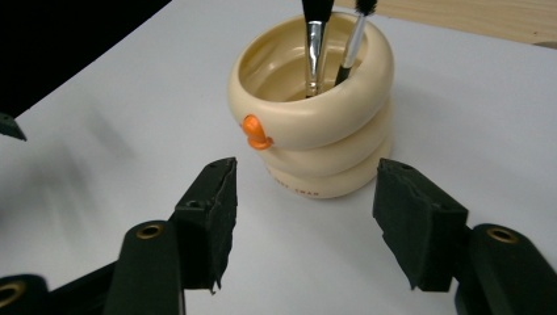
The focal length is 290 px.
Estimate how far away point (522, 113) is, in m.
0.207
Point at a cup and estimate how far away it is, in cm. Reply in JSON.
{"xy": [314, 112], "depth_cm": 14.5}
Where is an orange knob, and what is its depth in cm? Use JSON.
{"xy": [255, 133], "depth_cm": 15.6}
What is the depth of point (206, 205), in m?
0.072
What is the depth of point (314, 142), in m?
0.154
